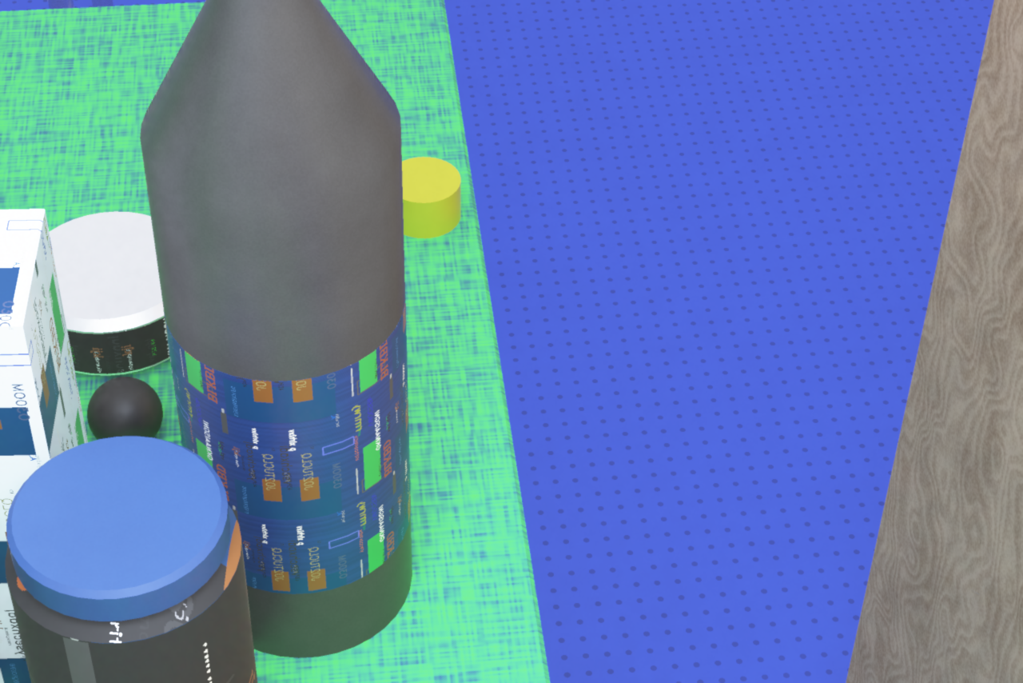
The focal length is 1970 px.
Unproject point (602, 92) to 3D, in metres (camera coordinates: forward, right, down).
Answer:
(2.677, 0.123, -0.339)

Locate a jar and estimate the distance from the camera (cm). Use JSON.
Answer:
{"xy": [129, 569], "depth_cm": 62.8}

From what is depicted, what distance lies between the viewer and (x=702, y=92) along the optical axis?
8.796ft

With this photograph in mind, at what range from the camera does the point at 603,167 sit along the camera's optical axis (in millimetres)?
2555

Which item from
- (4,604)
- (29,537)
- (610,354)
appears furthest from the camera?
(610,354)

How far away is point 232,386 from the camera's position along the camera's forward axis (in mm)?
693

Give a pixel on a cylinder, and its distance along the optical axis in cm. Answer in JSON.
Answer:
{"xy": [430, 197], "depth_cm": 97.4}

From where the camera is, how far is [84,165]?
1.02 meters

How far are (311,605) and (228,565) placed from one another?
0.12 meters

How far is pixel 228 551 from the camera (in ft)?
2.15

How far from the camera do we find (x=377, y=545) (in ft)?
2.52

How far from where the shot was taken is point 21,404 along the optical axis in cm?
66.7

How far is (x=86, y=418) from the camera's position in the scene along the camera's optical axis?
0.89 m

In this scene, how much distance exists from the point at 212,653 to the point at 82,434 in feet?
0.44

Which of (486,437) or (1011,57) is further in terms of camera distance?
(1011,57)

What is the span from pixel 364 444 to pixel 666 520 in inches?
55.46

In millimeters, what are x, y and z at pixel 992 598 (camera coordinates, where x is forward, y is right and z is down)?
(1288, 315, 168)

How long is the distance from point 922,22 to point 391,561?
219.7 cm

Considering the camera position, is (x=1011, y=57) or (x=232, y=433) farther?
(x=1011, y=57)
